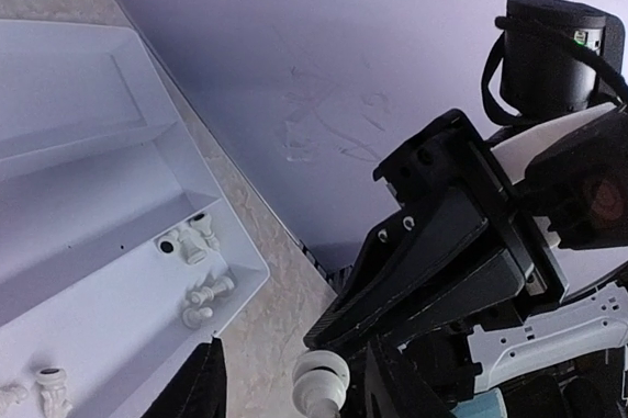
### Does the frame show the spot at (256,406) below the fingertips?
Yes.

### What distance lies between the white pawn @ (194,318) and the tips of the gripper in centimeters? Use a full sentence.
The gap between the jaw tips and the white pawn @ (194,318) is about 20.3 cm.

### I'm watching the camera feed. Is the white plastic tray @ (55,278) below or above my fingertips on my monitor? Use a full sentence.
In the picture, the white plastic tray @ (55,278) is above the fingertips.

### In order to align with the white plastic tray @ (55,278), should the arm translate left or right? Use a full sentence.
Relative to my fingers, the white plastic tray @ (55,278) is on my left.

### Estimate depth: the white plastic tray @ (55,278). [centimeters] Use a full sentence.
Along the camera's viewing axis, the white plastic tray @ (55,278) is 20.1 cm out.

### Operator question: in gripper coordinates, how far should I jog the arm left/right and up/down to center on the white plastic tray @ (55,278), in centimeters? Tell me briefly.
Go 14.4 cm left and 6.3 cm down.

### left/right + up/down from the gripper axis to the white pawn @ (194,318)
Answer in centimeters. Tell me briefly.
Go 7.3 cm left and 13.6 cm down.

